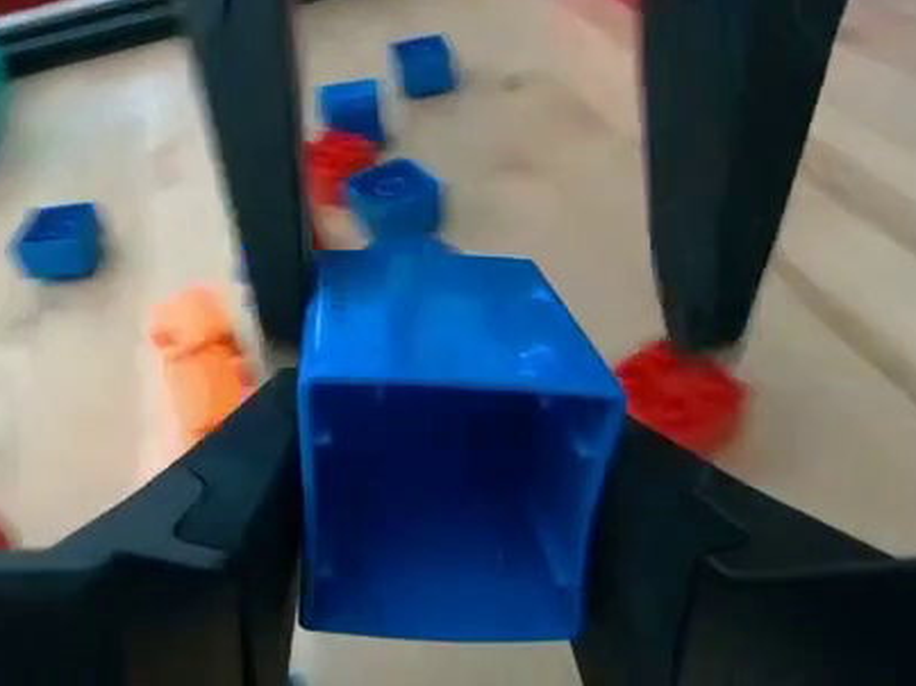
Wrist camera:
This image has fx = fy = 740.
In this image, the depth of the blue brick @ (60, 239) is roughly 33.0 centimeters.
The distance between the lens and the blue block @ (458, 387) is 7.2 centimeters.
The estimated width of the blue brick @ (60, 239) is 3.7 centimeters.
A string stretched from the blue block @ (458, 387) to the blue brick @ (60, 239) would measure 29.6 centimeters.
